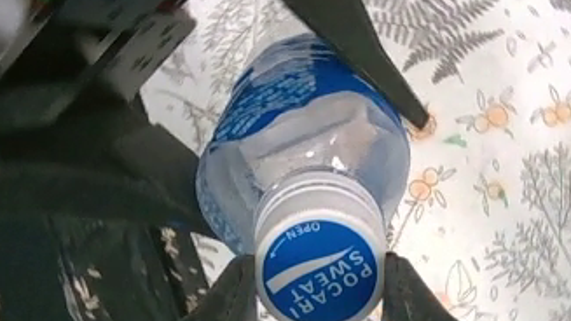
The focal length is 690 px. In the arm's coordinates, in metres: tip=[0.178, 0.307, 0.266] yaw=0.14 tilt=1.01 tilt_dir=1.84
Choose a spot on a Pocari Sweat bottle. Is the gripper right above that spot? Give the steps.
Pocari Sweat bottle: pixel (336, 157)
Going straight down, the gripper lands at: (324, 272)
Error right in the picture ≈ -0.003 m
Error up in the picture ≈ 0.030 m
Picture right, in the arm's axes = (cos(yaw), sin(yaw)) = (cos(0.14), sin(0.14)) = (0.990, 0.140)
Picture up, in the arm's axes = (-sin(yaw), cos(yaw)) = (-0.140, 0.990)
Move = error right × picture right + error up × picture up = -0.003 × (0.990, 0.140) + 0.030 × (-0.140, 0.990) = (-0.007, 0.029) m
Target = tip + move = (0.178, 0.307) + (-0.007, 0.029) = (0.171, 0.336) m
Distance to move = √((-0.007)² + 0.029²) = 0.030 m
Lined up (within 0.02 m)? 0.030 ≥ 0.02, so no
